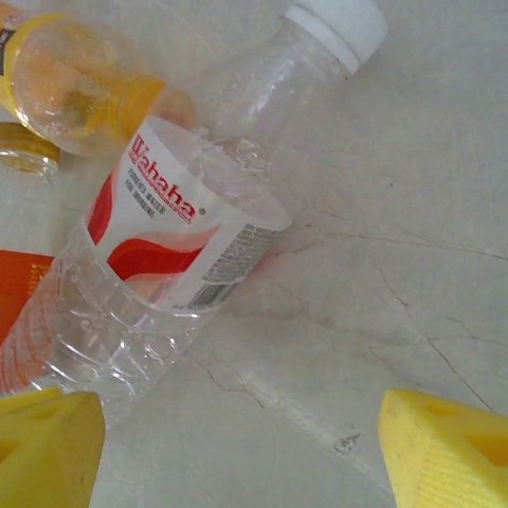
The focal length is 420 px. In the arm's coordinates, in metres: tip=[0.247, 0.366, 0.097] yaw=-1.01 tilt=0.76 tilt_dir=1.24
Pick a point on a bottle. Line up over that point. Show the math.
Bottle: at (194, 203)
Where the gripper would land: (347, 363)
Error right in the picture ~ -0.029 m
Error up in the picture ~ 0.056 m
Picture right, in the arm's axes = (cos(yaw), sin(yaw)) = (cos(-1.01), sin(-1.01)) = (0.532, -0.847)
Picture up, in the arm's axes = (-sin(yaw), cos(yaw)) = (0.847, 0.532)
Move = error right * picture right + error up * picture up = -0.029 * (0.532, -0.847) + 0.056 * (0.847, 0.532) = (0.032, 0.054) m
Goal = tip + move = (0.247, 0.366) + (0.032, 0.054) = (0.279, 0.420) m
Distance to move = sqrt(0.032**2 + 0.054**2) = 0.063 m
Lined up before the move (within 0.02 m)? 0.063 >= 0.02, so no
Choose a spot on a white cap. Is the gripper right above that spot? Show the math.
White cap: at (349, 26)
Where the gripper would land: (347, 363)
Error right in the picture ~ 0.018 m
Error up in the picture ~ 0.108 m
Picture right, in the arm's axes = (cos(yaw), sin(yaw)) = (cos(-1.01), sin(-1.01)) = (0.532, -0.847)
Picture up, in the arm's axes = (-sin(yaw), cos(yaw)) = (0.847, 0.532)
Move = error right * picture right + error up * picture up = 0.018 * (0.532, -0.847) + 0.108 * (0.847, 0.532) = (0.101, 0.042) m
Goal = tip + move = (0.247, 0.366) + (0.101, 0.042) = (0.348, 0.408) m
Distance to move = sqrt(0.101**2 + 0.042**2) = 0.109 m
Lined up (within 0.02 m)? 0.109 >= 0.02, so no
